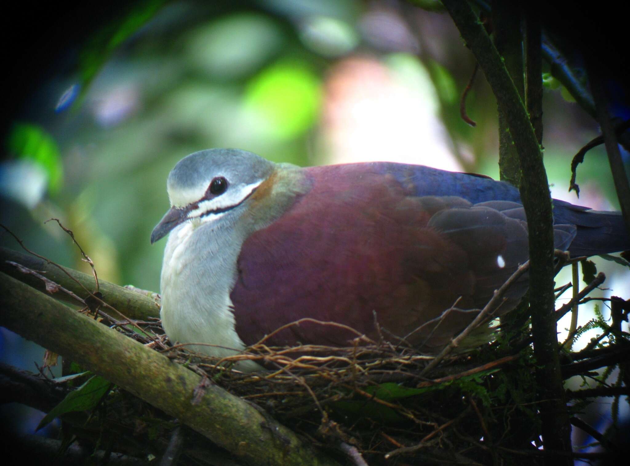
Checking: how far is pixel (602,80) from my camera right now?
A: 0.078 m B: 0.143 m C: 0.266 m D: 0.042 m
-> C
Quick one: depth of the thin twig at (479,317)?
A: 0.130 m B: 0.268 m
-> B
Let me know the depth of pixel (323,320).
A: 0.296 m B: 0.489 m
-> A
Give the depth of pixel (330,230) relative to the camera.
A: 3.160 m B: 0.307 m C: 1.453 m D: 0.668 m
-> B
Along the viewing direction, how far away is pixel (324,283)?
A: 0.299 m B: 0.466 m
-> A
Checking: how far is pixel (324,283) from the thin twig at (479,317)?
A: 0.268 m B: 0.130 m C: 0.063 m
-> C
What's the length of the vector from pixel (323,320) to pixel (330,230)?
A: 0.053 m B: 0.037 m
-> B
